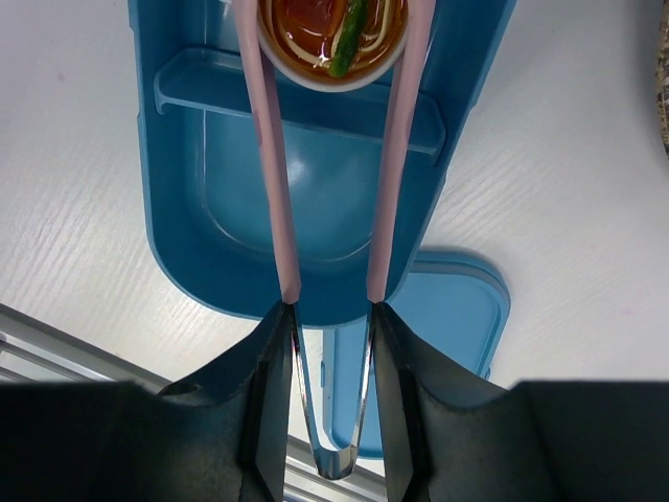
i need the depth for the divider located at (x=304, y=105)
(in centimetres) Just the number.
=> 14.6
i need the depth for the small noodle bowl located at (x=329, y=41)
(in centimetres) Just the number.
=> 10.3
i need the depth for the spot at pixel (x=457, y=222)
(in centimetres) Just the number.
=> 19.7
i need the depth for the spot at pixel (x=559, y=101)
(in centimetres) Just the number.
=> 16.2
i need the depth for the spot at pixel (x=190, y=97)
(in centimetres) Just the number.
=> 13.2
i need the depth for the spot at pixel (x=184, y=44)
(in centimetres) Just the number.
=> 14.2
Which of the spot at pixel (x=310, y=381) and the spot at pixel (x=281, y=250) is the camera farther from?
=> spot at pixel (x=310, y=381)
